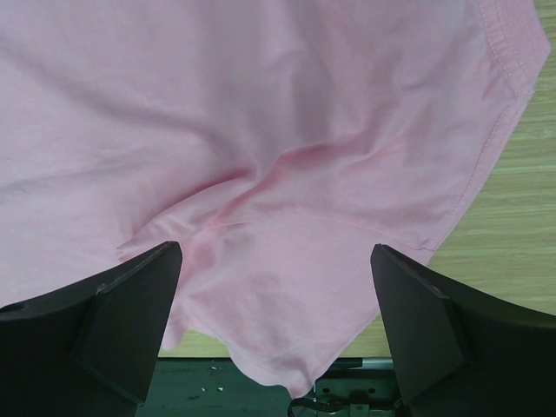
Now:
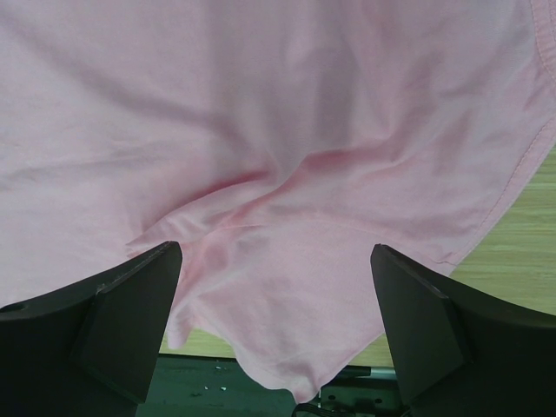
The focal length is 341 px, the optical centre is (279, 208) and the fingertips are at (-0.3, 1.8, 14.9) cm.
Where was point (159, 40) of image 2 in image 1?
[139, 52]
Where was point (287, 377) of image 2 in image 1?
[281, 372]
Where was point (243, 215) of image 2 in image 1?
[228, 213]
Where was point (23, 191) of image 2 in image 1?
[14, 203]
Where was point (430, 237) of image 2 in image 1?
[406, 225]
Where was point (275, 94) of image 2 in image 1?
[250, 96]
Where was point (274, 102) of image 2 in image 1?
[249, 103]
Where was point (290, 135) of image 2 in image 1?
[266, 135]
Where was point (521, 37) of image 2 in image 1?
[473, 33]
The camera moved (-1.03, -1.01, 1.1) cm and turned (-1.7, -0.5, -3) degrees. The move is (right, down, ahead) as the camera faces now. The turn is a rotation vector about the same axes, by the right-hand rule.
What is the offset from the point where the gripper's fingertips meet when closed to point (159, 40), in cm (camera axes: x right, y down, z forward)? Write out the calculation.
In image 1: (139, 52)
Lens distortion: small
Corrected for the turn = (139, 52) rotated by (1.7, 0.5, 3) degrees = (149, 33)
Shift in x = 149 − 159 = -10 px
Pixels from centre = 149 − 279 = -130 px
Depth = (focal length × move right − pixels from centre × move ahead) ÷ shift = (341 × (-1.03) − (-130) × 1.1) ÷ (-10) = (-351.23 − (-143)) ÷ (-10) = -208.23 ÷ (-10) = 20.8 cm
Right of the camera = (x − centre x) × depth ÷ focal length = (159 − 279) × 20.8 ÷ 341 = -7.3 cm
Down from the camera = (y − centre y) × depth ÷ focal length = (40 − 208) × 20.8 ÷ 341 = -10.2 cm
Offset = (right, down, depth) − fingertips = (-7.3, -10.2, 20.8) − (-0.3, 1.8, 14.9) = (-7.0, -12.0, 5.9) cm
Would the fingertips close on that exact spot? no
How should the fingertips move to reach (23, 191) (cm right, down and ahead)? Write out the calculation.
In image 1: (14, 203)
Lens distortion: small
Corrected for the turn = (14, 203) rotated by (1.7, 0.5, 3) degrees = (19, 179)
Shift in y = 179 − 191 = -12 px
Pixels from centre = 179 − 208 = -29 px
Depth = (focal length × move down − pixels from centre × move ahead) ÷ shift = (341 × (-1.01) − (-29) × 1.1) ÷ (-12) = (-344.41 − (-31.9)) ÷ (-12) = -312.51 ÷ (-12) = 26.0 cm
Right of the camera ≈ -19.8 cm
Down from the camera ≈ -1.3 cm
Offset = (right, down, depth) − fingertips = (-19.8, -1.3, 26.0) − (-0.3, 1.8, 14.9) = (-19.5, -3.1, 11.1) cm
Would the fingertips close on that exact spot? no
